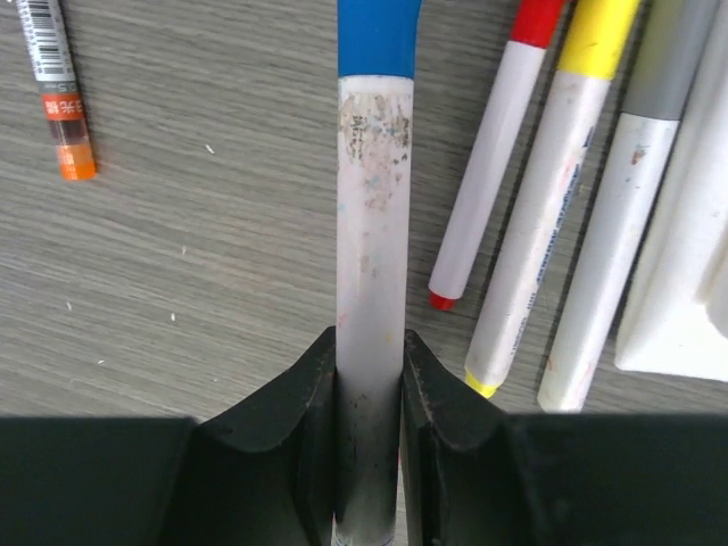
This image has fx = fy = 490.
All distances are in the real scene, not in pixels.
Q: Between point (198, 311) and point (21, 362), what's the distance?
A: Approximately 90 millimeters
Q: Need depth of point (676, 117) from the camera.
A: Approximately 110 millimeters
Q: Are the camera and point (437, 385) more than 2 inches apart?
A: Yes
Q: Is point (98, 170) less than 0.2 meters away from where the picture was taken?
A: Yes
